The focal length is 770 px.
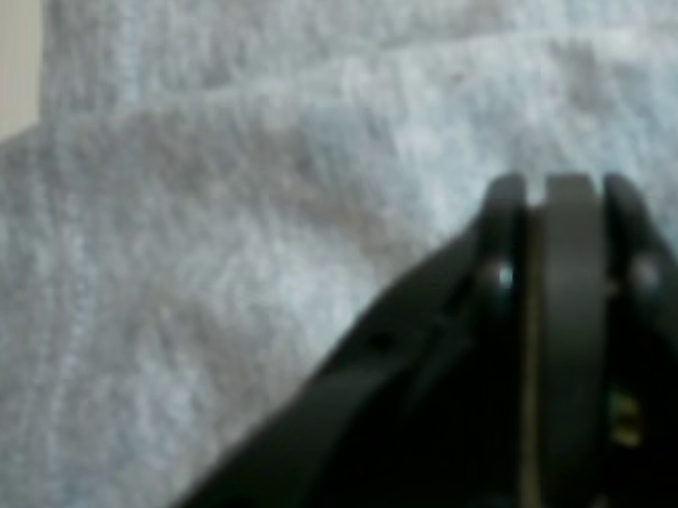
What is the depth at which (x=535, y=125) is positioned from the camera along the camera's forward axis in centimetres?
11.4

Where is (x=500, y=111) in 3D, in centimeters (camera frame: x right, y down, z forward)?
(2.5, -2.2, 11.6)

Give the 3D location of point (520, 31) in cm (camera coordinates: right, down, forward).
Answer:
(2.8, -3.5, 11.8)

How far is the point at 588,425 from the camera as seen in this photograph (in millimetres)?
84

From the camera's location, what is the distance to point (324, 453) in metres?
0.069

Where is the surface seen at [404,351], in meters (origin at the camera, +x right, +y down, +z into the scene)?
(0.007, 0.010, 0.080)

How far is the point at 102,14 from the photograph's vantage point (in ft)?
0.558

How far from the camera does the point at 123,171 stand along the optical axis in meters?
0.142

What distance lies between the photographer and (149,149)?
0.140m

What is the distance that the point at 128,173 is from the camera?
5.57 inches

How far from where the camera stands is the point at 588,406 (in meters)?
0.083

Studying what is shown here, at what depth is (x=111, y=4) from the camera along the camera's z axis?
16.9cm
